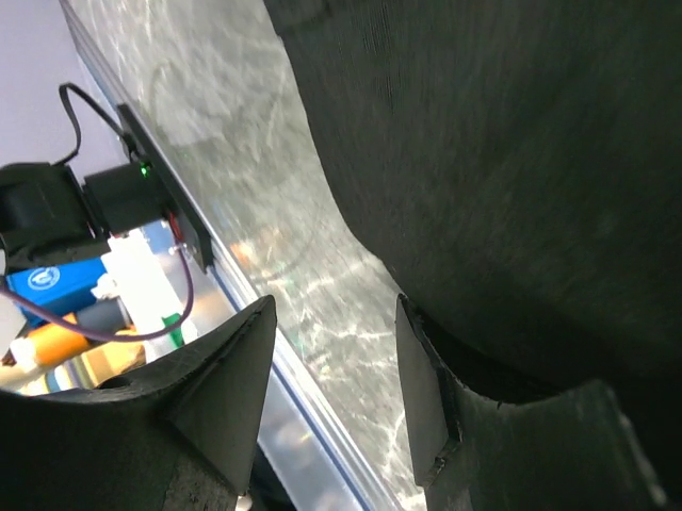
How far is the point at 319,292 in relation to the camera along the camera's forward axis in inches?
8.48

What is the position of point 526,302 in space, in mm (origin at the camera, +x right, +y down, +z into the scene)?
(40, 11, 95)

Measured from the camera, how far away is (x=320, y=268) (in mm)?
202

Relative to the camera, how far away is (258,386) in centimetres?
12.2

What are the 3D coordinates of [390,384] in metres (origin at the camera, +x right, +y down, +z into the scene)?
(0.019, 0.060, 0.191)

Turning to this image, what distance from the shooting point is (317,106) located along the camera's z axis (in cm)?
13.5

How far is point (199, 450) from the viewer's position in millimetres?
77

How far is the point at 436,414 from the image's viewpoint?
7.9 centimetres

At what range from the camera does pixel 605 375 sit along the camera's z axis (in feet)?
0.281

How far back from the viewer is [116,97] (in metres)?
0.464

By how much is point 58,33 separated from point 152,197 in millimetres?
324

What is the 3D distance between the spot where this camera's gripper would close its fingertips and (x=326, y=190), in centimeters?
4.6

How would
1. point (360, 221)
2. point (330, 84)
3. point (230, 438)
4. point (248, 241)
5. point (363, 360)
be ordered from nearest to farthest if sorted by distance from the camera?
point (230, 438), point (330, 84), point (360, 221), point (363, 360), point (248, 241)

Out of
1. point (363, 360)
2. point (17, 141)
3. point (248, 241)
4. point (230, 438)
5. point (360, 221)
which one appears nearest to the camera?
point (230, 438)

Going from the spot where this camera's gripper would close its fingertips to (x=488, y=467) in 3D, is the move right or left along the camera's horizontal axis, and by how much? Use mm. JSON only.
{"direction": "right", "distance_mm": 25}

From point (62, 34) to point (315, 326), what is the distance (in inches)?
22.04

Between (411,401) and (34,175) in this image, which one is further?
(34,175)

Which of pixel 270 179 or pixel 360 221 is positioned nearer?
pixel 360 221

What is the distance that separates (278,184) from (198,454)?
14.2 cm

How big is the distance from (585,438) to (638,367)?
57 mm

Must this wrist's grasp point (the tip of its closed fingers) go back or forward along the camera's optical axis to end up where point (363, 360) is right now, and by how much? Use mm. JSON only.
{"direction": "forward", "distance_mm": 55}

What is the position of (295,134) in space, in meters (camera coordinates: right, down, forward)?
(-0.021, -0.047, 0.164)

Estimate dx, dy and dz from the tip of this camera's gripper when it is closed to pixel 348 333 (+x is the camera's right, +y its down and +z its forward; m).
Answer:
(0.005, 0.021, 0.057)

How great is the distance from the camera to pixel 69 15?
49.9 cm

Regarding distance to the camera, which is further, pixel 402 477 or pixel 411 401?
pixel 402 477

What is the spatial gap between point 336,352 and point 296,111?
13.3 centimetres

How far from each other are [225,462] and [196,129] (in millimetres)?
232
